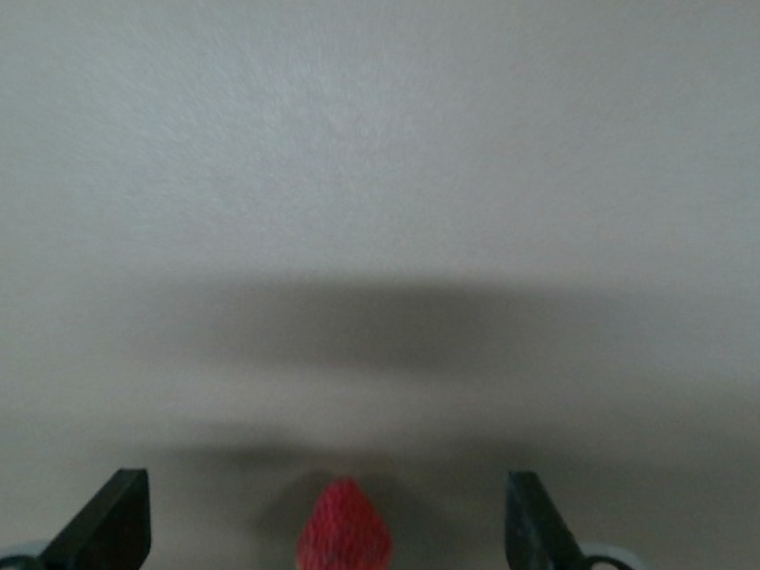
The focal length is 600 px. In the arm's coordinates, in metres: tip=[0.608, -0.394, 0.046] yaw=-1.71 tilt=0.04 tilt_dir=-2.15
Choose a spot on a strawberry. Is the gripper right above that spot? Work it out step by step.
Strawberry: pixel (342, 549)
Spot straight below the gripper: (333, 410)
Error right in the picture ≈ 0.003 m
Error up in the picture ≈ -0.040 m
Picture right, in the arm's axes = (cos(yaw), sin(yaw)) = (cos(-1.71), sin(-1.71)) = (-0.139, -0.990)
Picture up, in the arm's axes = (-sin(yaw), cos(yaw)) = (0.990, -0.139)
Move = error right * picture right + error up * picture up = 0.003 * (-0.139, -0.990) + (-0.040) * (0.990, -0.139) = (-0.040, 0.003) m
Goal = tip + move = (0.608, -0.394) + (-0.040, 0.003) = (0.568, -0.391) m
Distance to move = sqrt((-0.040)^2 + 0.003^2) = 0.040 m
Lined up (within 0.02 m)? 0.040 >= 0.02, so no
